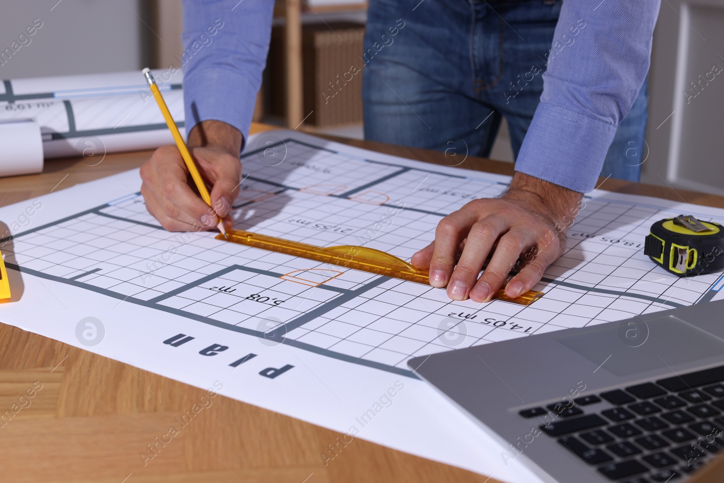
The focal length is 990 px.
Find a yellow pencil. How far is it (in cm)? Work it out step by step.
Location: (182, 144)
Edges: (144, 69), (225, 235)
Size in pixels = sqrt((225 - 144)^2 + (235 - 69)^2) = 185 px
Real size: about 15.6 cm
Depth = focal length * real size / size in pixels = 990 * 15.6 / 185 = 83.5 cm
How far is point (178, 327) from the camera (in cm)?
65.8
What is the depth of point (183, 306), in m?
0.684
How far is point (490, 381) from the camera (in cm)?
59.1
